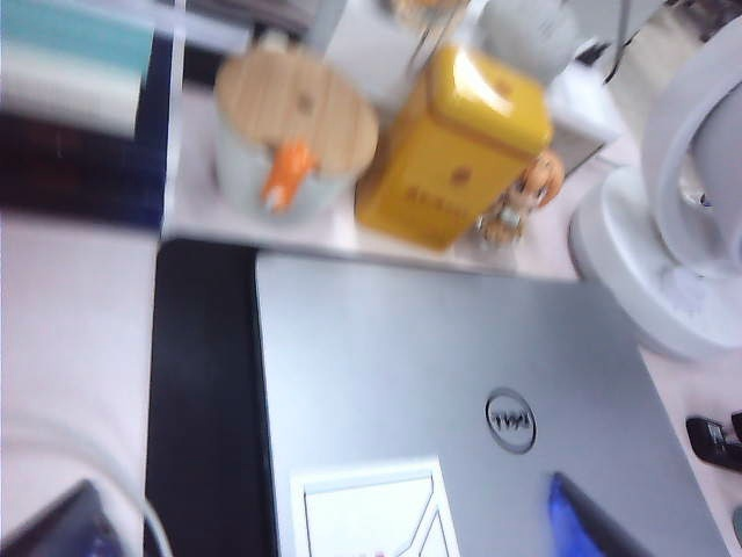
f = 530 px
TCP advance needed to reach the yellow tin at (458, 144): 11 in
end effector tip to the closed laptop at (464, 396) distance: 10 in
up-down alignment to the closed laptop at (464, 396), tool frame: Down 7 in
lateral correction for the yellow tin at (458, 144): Right
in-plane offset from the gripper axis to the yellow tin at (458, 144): Right 2 in / down 1 in
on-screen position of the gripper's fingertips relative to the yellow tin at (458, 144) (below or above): Below
